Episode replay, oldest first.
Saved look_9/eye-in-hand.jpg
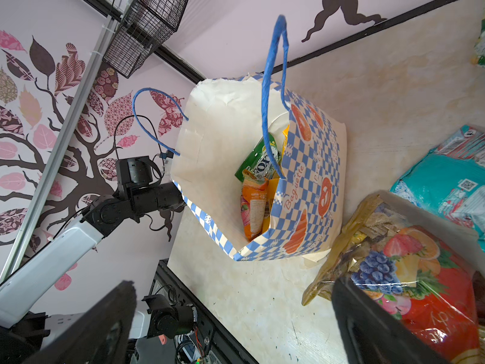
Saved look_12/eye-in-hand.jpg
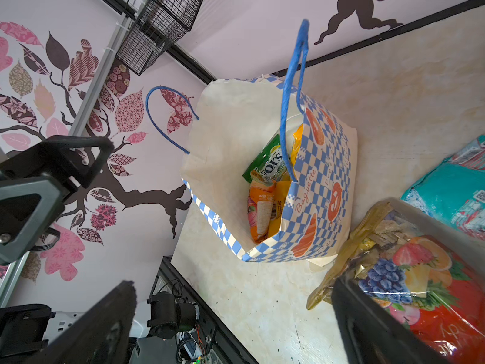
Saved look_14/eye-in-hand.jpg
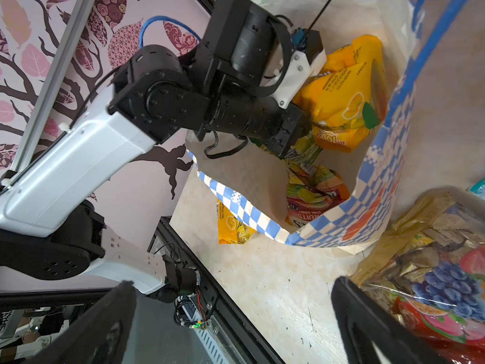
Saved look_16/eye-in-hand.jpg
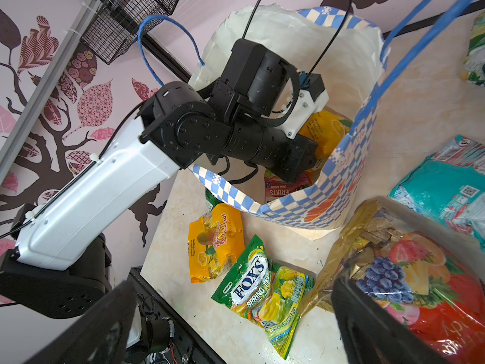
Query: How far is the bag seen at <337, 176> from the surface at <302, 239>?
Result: 23.8 centimetres.
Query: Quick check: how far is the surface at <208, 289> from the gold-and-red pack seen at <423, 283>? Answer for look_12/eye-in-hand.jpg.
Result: 51.0 centimetres.
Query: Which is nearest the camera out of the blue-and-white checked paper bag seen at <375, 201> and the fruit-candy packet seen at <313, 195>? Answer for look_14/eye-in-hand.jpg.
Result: The blue-and-white checked paper bag.
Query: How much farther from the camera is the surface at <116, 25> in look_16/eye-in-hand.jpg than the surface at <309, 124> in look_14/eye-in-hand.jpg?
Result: 30.7 centimetres.
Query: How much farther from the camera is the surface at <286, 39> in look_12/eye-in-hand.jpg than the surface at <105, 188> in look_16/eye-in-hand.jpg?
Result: 38.5 centimetres.
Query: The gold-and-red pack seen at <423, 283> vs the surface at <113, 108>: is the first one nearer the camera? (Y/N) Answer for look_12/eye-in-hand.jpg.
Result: Y.
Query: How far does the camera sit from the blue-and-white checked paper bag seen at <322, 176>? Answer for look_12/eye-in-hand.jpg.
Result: 26.0 centimetres.
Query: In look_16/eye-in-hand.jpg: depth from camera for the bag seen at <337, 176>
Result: 21.5 centimetres.
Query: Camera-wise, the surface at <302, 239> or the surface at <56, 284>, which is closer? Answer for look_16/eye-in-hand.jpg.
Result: The surface at <56, 284>.
